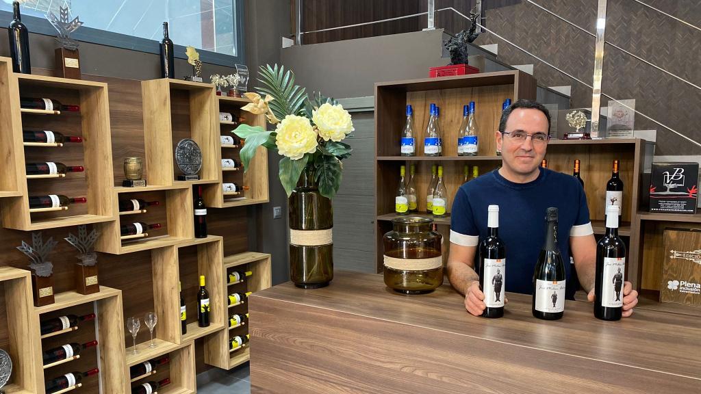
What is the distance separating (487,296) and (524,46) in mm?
4610

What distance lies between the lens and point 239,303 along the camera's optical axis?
12.2 ft

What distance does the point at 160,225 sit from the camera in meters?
3.26

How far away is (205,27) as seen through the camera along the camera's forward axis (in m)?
3.67

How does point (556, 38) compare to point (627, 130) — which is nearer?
point (627, 130)

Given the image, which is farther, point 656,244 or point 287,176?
point 656,244

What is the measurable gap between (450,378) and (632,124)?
7.90 ft

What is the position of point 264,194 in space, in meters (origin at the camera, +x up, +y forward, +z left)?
(0.02, 3.81, 0.65)

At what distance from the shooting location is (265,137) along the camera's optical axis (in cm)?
153

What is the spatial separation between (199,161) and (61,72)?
3.11ft

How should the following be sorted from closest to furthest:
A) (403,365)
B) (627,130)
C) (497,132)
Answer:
(403,365), (497,132), (627,130)

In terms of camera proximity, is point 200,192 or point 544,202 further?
point 200,192

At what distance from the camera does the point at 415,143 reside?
331 cm

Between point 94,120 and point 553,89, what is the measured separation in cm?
353

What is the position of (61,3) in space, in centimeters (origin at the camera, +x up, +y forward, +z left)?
(108, 281, 161)

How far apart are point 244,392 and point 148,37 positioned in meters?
2.47

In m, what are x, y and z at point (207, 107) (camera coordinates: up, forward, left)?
(0.59, 3.32, 0.95)

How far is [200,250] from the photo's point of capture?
11.7ft

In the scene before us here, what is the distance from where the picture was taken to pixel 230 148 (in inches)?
146

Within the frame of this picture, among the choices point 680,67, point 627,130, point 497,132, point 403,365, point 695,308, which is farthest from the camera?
point 680,67

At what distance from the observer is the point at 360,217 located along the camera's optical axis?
4117 mm

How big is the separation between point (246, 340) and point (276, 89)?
2695 millimetres

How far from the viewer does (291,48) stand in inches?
168
